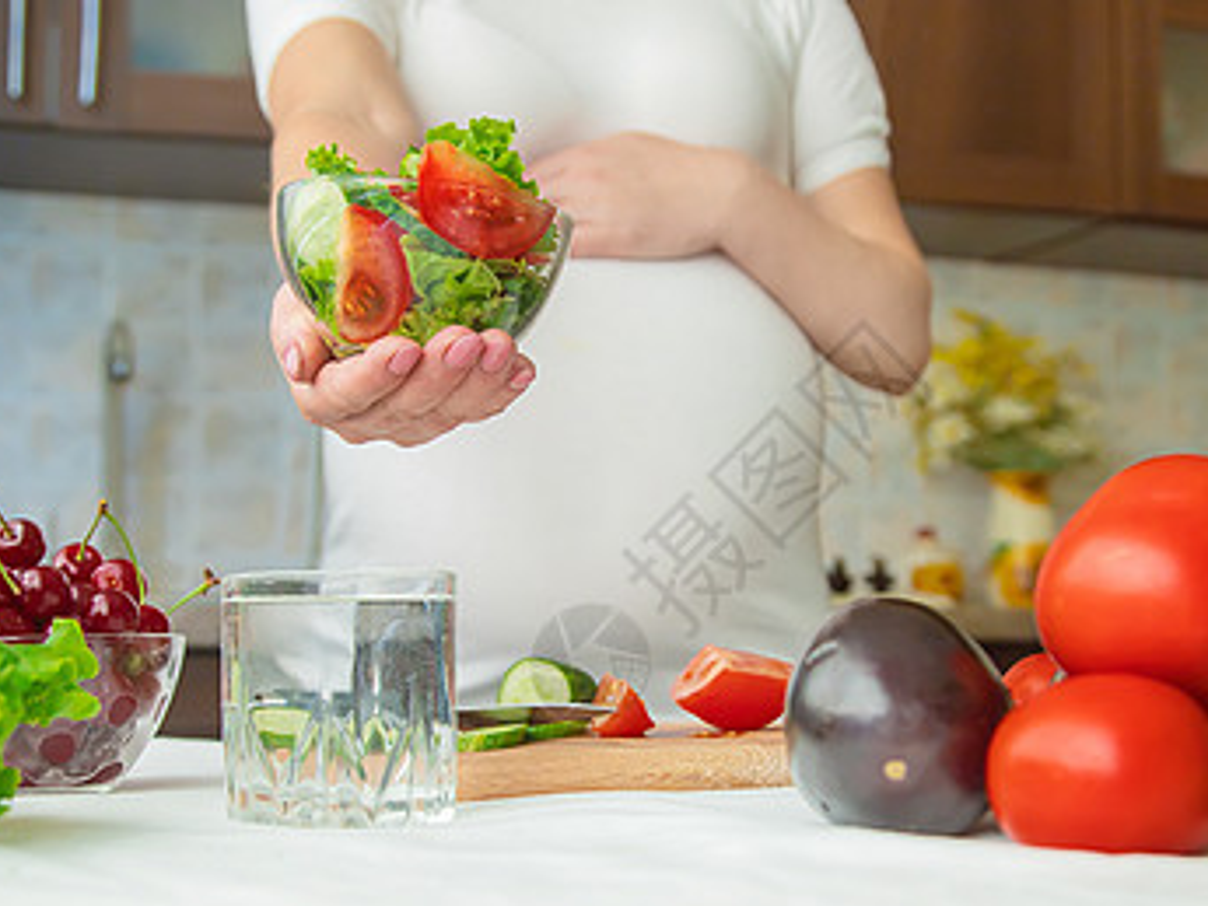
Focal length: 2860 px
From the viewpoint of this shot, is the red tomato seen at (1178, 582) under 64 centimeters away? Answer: no
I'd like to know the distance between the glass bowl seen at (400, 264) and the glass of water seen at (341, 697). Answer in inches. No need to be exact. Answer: 11 inches
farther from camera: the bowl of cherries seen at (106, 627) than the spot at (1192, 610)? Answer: yes
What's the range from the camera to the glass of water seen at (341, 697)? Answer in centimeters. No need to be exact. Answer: 106 centimeters
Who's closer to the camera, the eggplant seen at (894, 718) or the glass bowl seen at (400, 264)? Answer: the eggplant
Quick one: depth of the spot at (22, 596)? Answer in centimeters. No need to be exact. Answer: 118 centimeters
